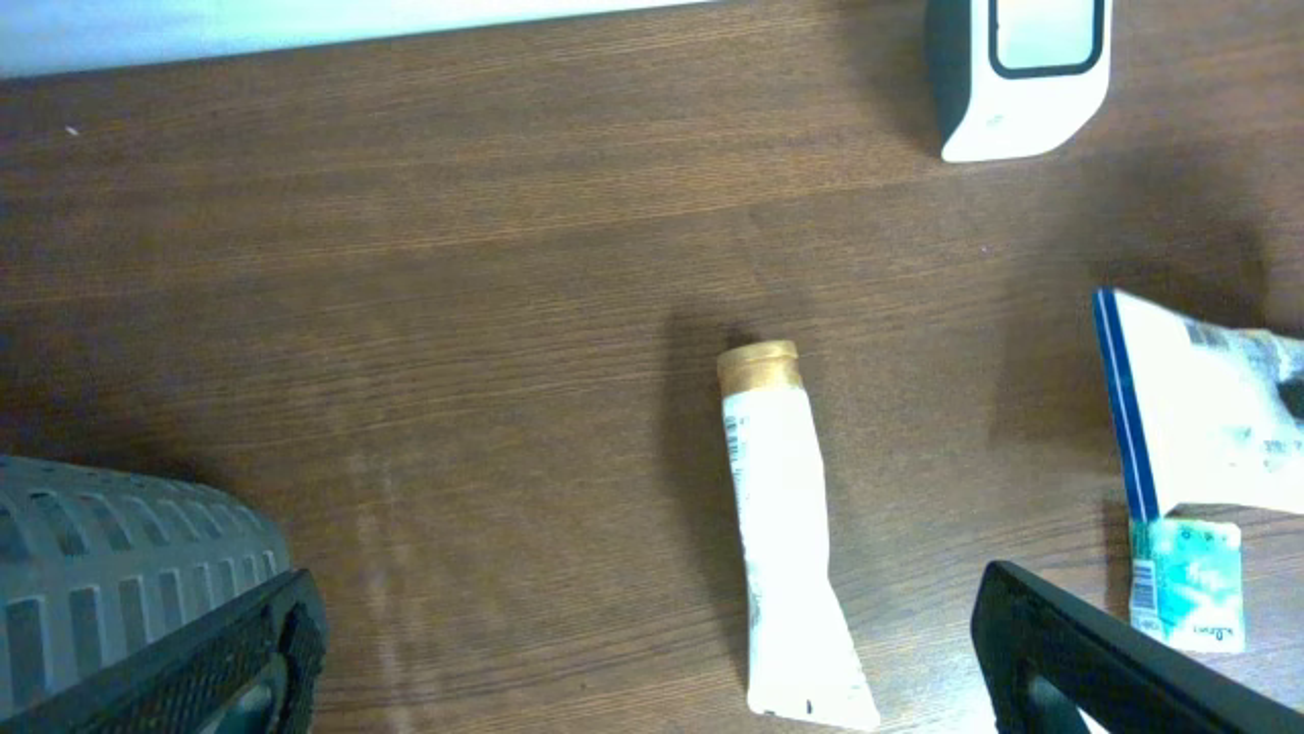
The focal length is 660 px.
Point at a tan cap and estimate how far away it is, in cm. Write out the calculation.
Position in the image: (758, 365)
Opposite edges: (718, 372), (794, 362)
Apparent size = √((794 - 718)² + (372 - 362)²) = 77 px
Physical size ≈ 4.5 cm
Distance from the camera = focal length · physical size / apparent size = 660 · 4.5 / 77 = 38.6 cm
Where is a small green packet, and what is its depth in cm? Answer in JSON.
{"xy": [1188, 610], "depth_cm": 39.7}
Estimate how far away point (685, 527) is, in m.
0.405
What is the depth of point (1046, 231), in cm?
45.2
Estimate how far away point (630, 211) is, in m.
0.433
